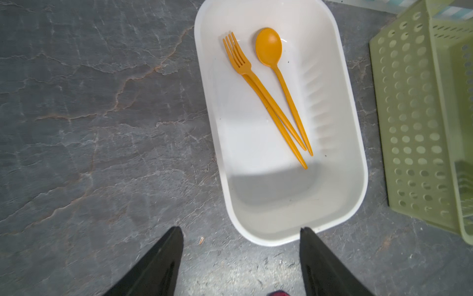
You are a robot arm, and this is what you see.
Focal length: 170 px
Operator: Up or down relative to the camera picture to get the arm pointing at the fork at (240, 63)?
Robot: up
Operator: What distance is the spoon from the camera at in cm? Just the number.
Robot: 22.4
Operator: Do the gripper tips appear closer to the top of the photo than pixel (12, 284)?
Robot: yes
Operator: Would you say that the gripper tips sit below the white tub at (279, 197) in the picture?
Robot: yes
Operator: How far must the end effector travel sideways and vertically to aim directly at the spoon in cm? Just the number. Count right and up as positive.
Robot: (4.3, 10.3)
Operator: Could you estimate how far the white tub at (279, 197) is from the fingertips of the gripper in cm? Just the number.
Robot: 15.1
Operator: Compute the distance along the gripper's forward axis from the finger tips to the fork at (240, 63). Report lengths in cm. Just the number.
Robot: 18.6
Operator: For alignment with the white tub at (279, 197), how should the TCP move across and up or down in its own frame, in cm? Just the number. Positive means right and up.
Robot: (5.9, -8.0)
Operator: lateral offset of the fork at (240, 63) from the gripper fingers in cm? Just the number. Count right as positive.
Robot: 0.5
